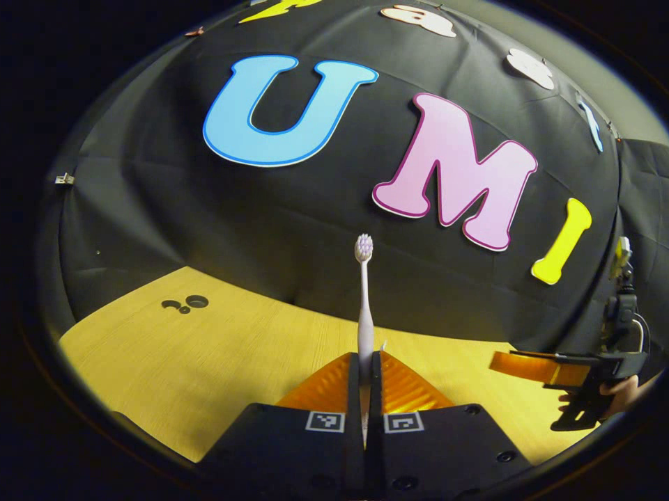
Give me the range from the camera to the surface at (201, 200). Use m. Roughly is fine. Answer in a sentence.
The surface at (201, 200) lies at roughly 0.42 metres from the camera.
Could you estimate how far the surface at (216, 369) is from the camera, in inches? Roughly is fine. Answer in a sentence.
Measured from the camera, the surface at (216, 369) is 10 inches away.
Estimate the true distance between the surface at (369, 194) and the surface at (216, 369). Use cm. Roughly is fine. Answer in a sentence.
The distance from the surface at (369, 194) to the surface at (216, 369) is 43 centimetres.
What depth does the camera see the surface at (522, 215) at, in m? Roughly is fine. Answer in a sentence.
The distance between the lens and the surface at (522, 215) is 0.39 metres.
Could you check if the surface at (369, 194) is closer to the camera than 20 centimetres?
No
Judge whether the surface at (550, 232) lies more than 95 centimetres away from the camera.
No
